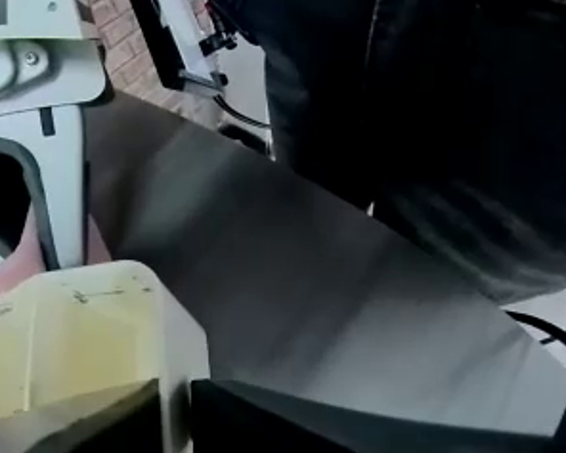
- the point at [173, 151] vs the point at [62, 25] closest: The point at [62, 25]
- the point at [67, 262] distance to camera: 115 mm
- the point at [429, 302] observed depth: 207 mm
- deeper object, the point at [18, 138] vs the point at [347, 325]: The point at [347, 325]
